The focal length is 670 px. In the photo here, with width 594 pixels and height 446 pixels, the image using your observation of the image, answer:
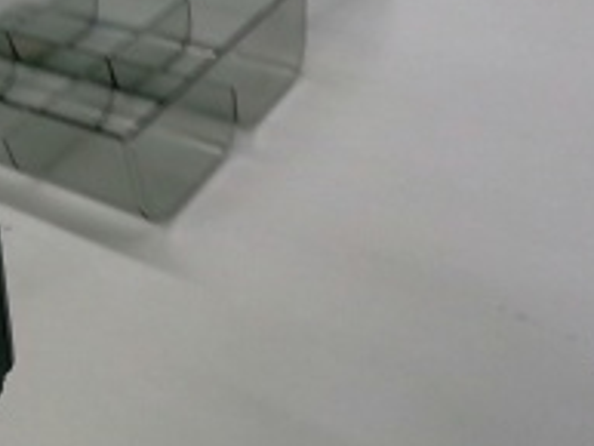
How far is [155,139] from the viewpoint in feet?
0.692

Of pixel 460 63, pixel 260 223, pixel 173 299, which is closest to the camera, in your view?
pixel 173 299

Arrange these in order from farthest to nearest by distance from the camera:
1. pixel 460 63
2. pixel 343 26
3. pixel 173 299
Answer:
pixel 343 26, pixel 460 63, pixel 173 299

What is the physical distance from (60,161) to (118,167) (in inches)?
1.25

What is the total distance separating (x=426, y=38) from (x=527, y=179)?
107mm

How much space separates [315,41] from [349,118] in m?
0.066

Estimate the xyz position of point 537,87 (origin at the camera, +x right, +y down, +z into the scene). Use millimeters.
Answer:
(102, -58, 292)

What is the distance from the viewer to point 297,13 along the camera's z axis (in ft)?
0.894

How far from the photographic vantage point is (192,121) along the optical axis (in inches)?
9.02

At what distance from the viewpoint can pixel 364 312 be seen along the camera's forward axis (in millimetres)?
208

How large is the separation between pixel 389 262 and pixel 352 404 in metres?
0.054

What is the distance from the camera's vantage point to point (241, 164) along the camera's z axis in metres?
0.260

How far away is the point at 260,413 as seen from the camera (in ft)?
0.604

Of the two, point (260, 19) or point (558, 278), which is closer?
point (558, 278)

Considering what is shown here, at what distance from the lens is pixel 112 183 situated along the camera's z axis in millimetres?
226

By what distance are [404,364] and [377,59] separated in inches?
6.48

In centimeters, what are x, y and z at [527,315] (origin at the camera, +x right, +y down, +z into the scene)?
(6.9, 2.7, 20.6)

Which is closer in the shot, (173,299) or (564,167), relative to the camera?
(173,299)

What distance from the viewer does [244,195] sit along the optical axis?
0.247 m

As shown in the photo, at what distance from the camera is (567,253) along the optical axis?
22.3cm

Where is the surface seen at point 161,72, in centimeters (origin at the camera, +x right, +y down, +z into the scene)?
(-6.3, -6.9, 30.2)

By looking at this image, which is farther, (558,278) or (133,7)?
(133,7)

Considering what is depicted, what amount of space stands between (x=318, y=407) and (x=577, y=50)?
0.219 meters
